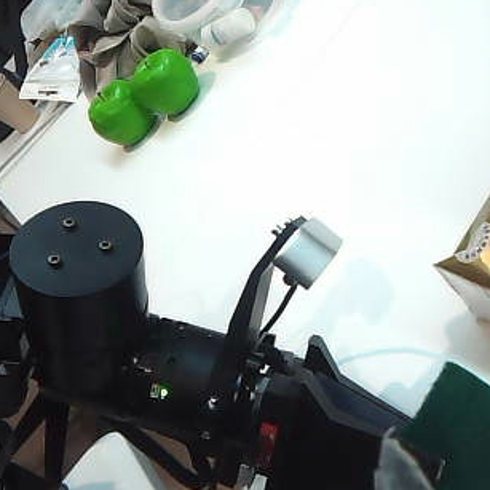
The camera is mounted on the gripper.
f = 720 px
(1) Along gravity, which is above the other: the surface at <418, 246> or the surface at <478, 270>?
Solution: The surface at <478, 270>
